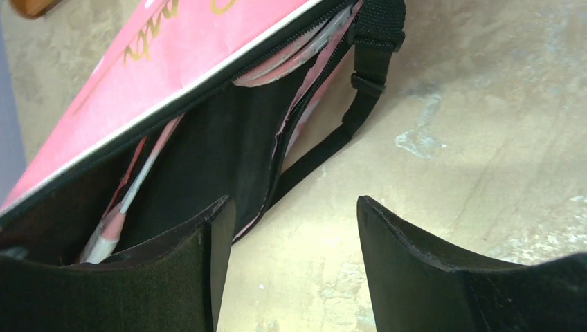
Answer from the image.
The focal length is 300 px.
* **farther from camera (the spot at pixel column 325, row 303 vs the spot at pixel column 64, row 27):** the spot at pixel column 64, row 27
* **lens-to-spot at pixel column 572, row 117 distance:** 7.3 inches
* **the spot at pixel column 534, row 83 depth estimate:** 7.6 inches
